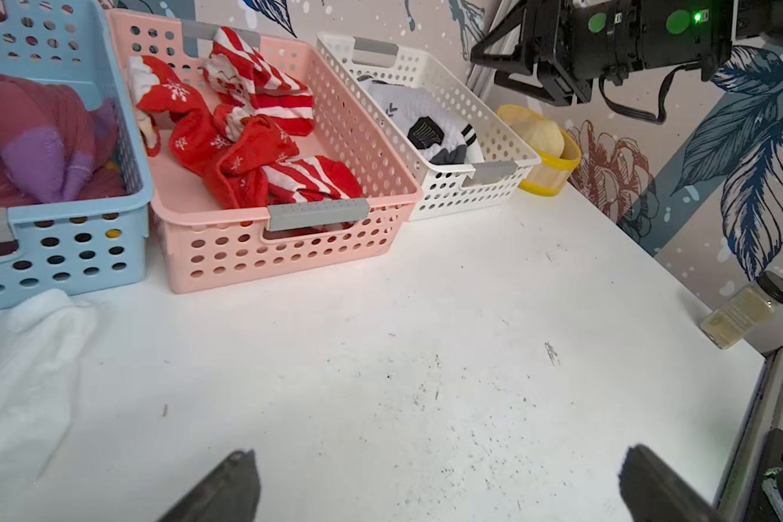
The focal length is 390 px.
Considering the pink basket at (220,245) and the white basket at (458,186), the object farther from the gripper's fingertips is the white basket.
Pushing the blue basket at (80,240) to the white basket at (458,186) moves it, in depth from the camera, farther
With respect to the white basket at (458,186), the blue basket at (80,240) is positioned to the left in the frame.
